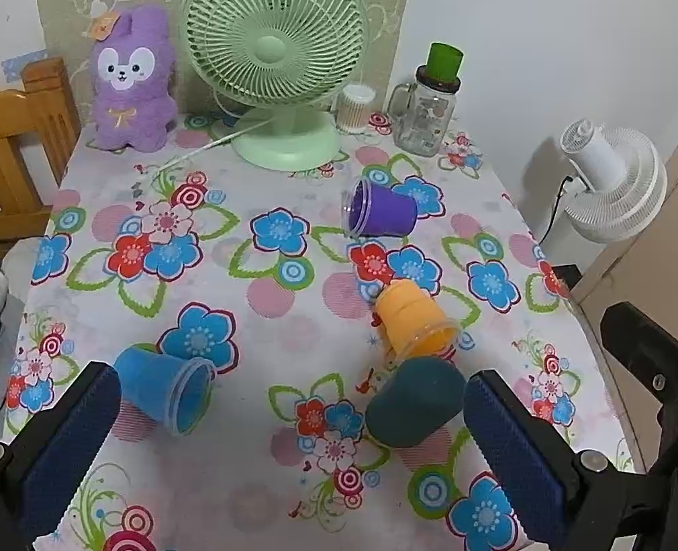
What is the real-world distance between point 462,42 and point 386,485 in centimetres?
71.7

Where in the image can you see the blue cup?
[166, 384]

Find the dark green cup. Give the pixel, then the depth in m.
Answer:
[413,409], 0.309 m

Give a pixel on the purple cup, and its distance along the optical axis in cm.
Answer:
(381, 209), 49.6 cm

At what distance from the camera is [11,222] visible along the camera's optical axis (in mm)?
668

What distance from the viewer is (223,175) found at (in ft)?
1.860

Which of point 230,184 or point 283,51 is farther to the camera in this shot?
point 230,184

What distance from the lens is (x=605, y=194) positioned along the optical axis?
2.562 feet

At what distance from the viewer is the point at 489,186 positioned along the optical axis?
0.657 metres

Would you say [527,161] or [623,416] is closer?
[527,161]

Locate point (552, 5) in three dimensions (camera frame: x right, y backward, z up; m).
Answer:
(0.443, -0.607, 0.514)

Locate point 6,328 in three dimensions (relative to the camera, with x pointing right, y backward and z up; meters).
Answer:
(-0.548, -0.521, -0.101)

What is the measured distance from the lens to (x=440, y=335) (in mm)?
410

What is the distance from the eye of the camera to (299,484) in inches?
13.62

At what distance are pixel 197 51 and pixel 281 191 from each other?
22.7 centimetres

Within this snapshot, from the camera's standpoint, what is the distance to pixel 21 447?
0.064 meters

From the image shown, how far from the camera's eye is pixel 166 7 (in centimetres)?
48.6

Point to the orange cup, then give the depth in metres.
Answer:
[413, 319], 0.399 metres

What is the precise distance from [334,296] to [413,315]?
0.357ft

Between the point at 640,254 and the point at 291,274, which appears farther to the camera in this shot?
the point at 640,254

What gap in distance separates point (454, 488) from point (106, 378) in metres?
0.372
